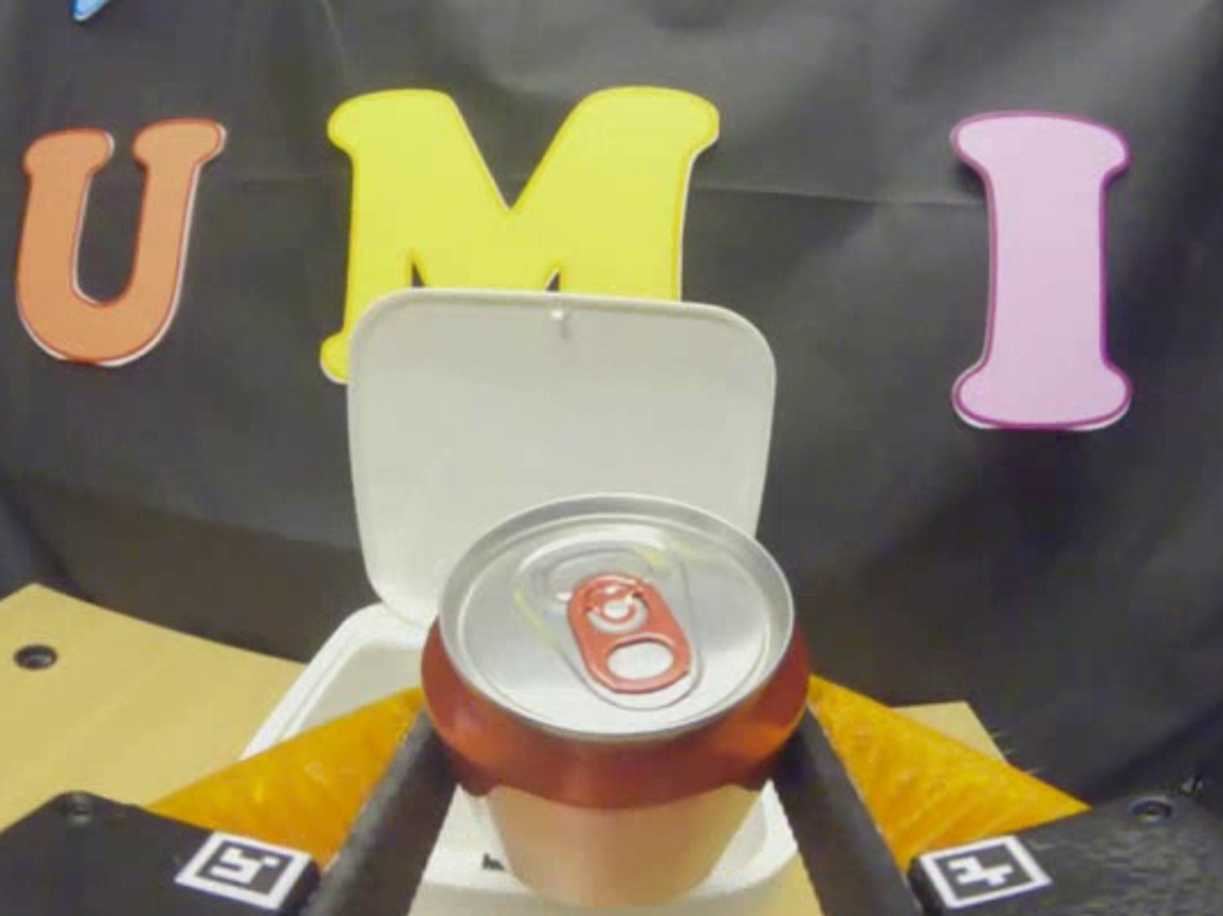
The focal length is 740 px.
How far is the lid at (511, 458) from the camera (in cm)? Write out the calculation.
Real span ≈ 18.6 cm
Opposite edges: (351, 458), (766, 458)
Apparent span = 766 - 351 = 415 px
Distance = focal length × real span / apparent span = 740 × 18.6 / 415 = 33.2 cm
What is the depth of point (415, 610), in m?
0.34
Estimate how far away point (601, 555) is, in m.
0.12
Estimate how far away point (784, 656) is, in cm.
10.9
